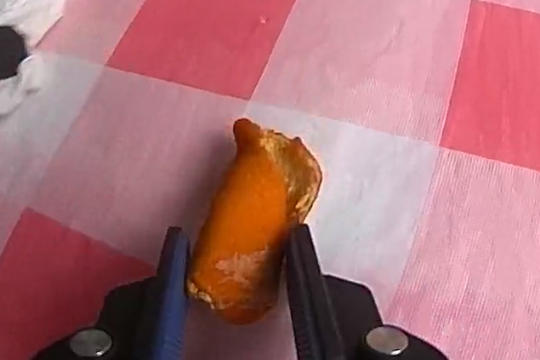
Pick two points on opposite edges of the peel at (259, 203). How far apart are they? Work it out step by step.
Real size: about 4.8 cm
Opposite edges: (220, 318), (284, 133)
Size in pixels = sqrt((284 - 220)^2 + (318 - 133)^2) = 196 px
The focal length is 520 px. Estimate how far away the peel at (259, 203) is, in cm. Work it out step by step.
Depth = focal length * real size / size in pixels = 520 * 4.8 / 196 = 12.7 cm
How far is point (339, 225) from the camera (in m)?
0.128
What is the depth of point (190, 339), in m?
0.122
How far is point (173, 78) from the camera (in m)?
0.165
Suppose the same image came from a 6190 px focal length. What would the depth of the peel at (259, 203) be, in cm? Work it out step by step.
Depth = focal length * real size / size in pixels = 6190 * 4.8 / 196 = 151.6 cm
